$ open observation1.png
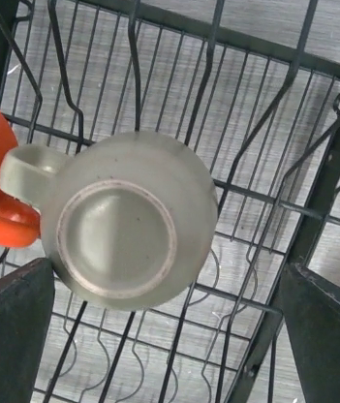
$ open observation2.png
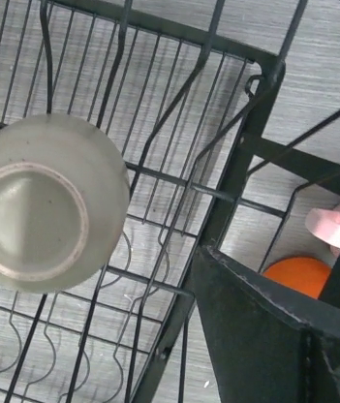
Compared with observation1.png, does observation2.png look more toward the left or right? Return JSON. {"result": "right"}
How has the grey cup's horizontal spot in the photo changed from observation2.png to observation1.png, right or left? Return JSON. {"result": "right"}
